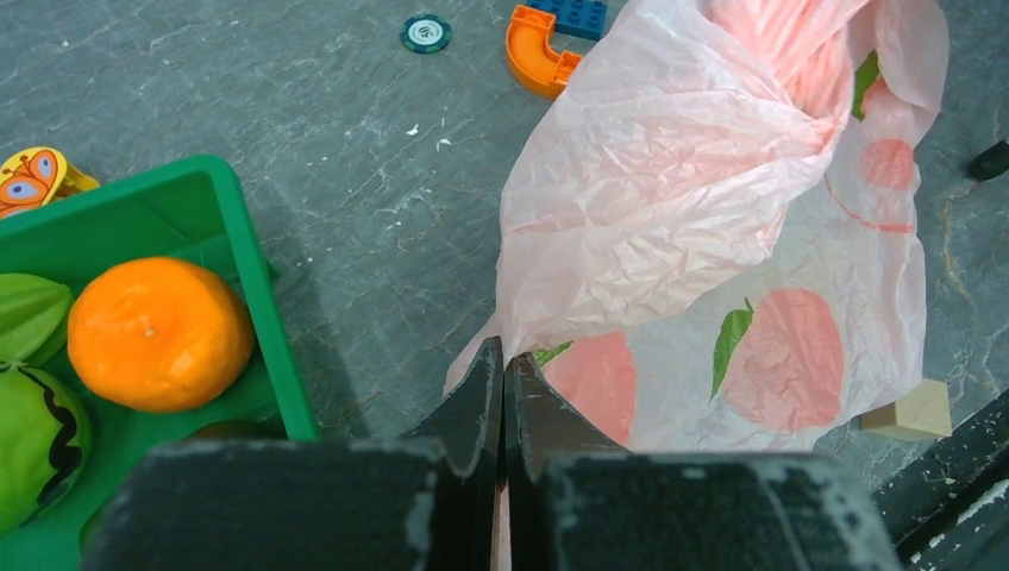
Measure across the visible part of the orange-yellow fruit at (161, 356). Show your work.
Real size: about 7.8 cm
Opposite edges: (161, 257), (161, 412)
Size in pixels = 412 - 257 = 155 px
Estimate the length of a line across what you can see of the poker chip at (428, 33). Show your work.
Real size: about 4.0 cm
Opposite edges: (400, 33), (451, 33)
Size in pixels = 451 - 400 = 51 px
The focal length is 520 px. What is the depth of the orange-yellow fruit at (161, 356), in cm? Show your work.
Depth = focal length * real size / size in pixels = 520 * 7.8 / 155 = 26.2 cm
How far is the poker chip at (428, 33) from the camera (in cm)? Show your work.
Depth = focal length * real size / size in pixels = 520 * 4.0 / 51 = 40.8 cm
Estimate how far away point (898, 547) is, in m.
0.29
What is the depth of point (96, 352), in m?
0.24
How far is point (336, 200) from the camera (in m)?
0.35
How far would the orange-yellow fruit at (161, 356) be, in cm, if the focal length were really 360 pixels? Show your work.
Depth = focal length * real size / size in pixels = 360 * 7.8 / 155 = 18.1 cm
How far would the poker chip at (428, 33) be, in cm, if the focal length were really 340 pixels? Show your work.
Depth = focal length * real size / size in pixels = 340 * 4.0 / 51 = 26.7 cm
